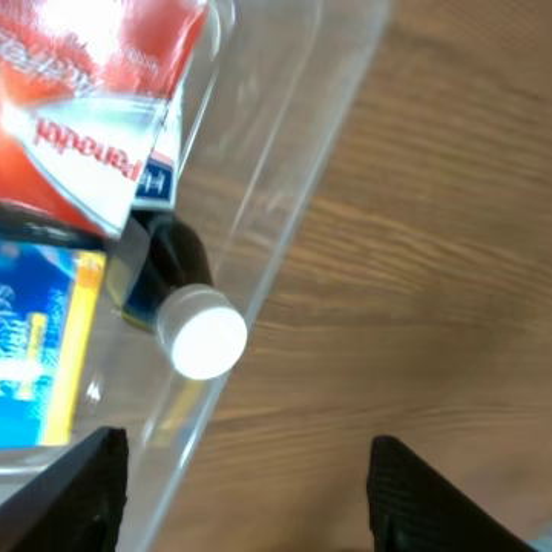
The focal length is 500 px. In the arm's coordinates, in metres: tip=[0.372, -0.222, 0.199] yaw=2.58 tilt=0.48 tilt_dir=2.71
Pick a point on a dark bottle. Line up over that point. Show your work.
Dark bottle: pixel (174, 307)
Where the gripper would land: (70, 210)
Gap right in the picture ≈ 0.019 m
Gap up in the picture ≈ -0.013 m
Picture right, in the arm's axes = (cos(yaw), sin(yaw)) = (cos(2.58), sin(2.58)) = (-0.846, 0.533)
Picture up, in the arm's axes = (-sin(yaw), cos(yaw)) = (-0.533, -0.846)
Move = gap right × picture right + gap up × picture up = 0.019 × (-0.846, 0.533) + (-0.013) × (-0.533, -0.846) = (-0.009, 0.021) m
Target = tip + move = (0.372, -0.222) + (-0.009, 0.021) = (0.363, -0.201) m
Length of the move = √((-0.009)² + 0.021²) = 0.023 m
Lined up before the move (within 0.02 m)? 0.023 ≥ 0.02, so no
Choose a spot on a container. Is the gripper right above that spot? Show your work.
Container: pixel (279, 63)
Where the gripper would land: (70, 210)
Gap right in the picture ≈ 0.119 m
Gap up in the picture ≈ 0.072 m
Picture right, in the arm's axes = (cos(yaw), sin(yaw)) = (cos(2.58), sin(2.58)) = (-0.846, 0.533)
Picture up, in the arm's axes = (-sin(yaw), cos(yaw)) = (-0.533, -0.846)
Move = gap right × picture right + gap up × picture up = 0.119 × (-0.846, 0.533) + 0.072 × (-0.533, -0.846) = (-0.139, 0.003) m
Target = tip + move = (0.372, -0.222) + (-0.139, 0.003) = (0.233, -0.219) m
Length of the move = √((-0.139)² + 0.003²) = 0.139 m
Lined up (within 0.02 m)? 0.139 ≥ 0.02, so no
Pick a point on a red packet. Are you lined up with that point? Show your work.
Red packet: pixel (62, 74)
Where the gripper would land: (70, 210)
Gap right in the picture ≈ -0.007 m
Gap up in the picture ≈ 0.066 m
Picture right, in the arm's axes = (cos(yaw), sin(yaw)) = (cos(2.58), sin(2.58)) = (-0.846, 0.533)
Picture up, in the arm's axes = (-sin(yaw), cos(yaw)) = (-0.533, -0.846)
Move = gap right × picture right + gap up × picture up = -0.007 × (-0.846, 0.533) + 0.066 × (-0.533, -0.846) = (-0.029, -0.060) m
Target = tip + move = (0.372, -0.222) + (-0.029, -0.060) = (0.343, -0.282) m
Length of the move = √((-0.029)² + (-0.060)²) = 0.067 m
Lined up (within 0.02 m)? 0.067 ≥ 0.02, so no
